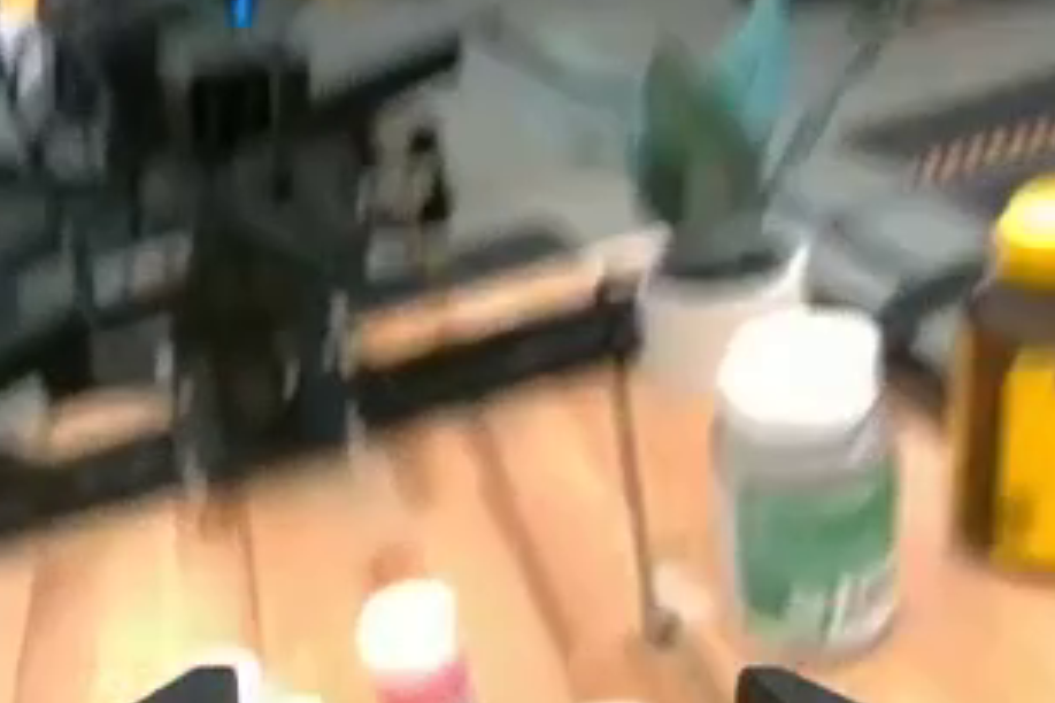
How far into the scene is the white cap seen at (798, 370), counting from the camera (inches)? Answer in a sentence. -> Seen from the camera, the white cap seen at (798, 370) lies at a depth of 14.7 in.
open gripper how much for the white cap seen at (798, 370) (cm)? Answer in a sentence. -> Width-wise, the white cap seen at (798, 370) comes in at 5.1 cm.
